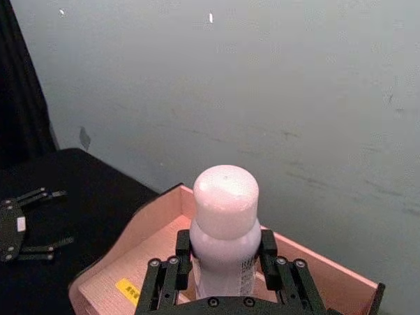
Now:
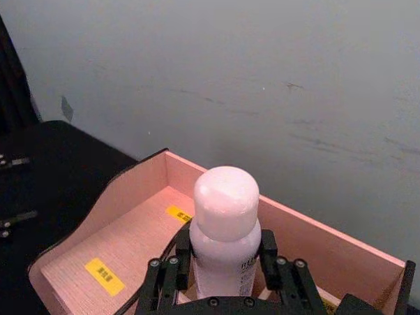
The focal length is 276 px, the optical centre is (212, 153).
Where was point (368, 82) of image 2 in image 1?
[348, 135]
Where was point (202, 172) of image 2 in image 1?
hidden
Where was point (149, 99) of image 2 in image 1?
[164, 136]
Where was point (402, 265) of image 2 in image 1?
[375, 287]
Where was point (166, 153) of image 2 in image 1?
[181, 187]
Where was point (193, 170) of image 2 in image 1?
hidden
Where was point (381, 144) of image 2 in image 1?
[361, 184]
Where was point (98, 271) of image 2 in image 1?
[127, 289]
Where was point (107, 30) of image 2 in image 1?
[129, 76]
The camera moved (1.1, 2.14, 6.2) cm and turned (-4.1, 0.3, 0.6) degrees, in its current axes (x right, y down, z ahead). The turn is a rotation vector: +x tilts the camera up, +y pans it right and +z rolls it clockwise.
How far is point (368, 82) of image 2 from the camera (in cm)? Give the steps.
Same point in image 1: (348, 135)
Lens distortion: small
Without the rotation = (348, 135) rotated by (4.1, -0.3, -0.6) degrees = (347, 114)
Disparity in y = 114 - 82 = 32 px
Pixels from centre = 114 - 153 = -39 px
Depth = (focal length × move down - pixels from centre × move ahead) / disparity = (276 × 2.14 - (-39) × 6.2) / 32 = (590.64 - (-241.8)) / 32 = 832.44 / 32 = 26.0 cm
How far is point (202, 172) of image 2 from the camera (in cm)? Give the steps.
Same point in image 1: hidden, so can't triangulate
Depth ≈ 31.4 cm
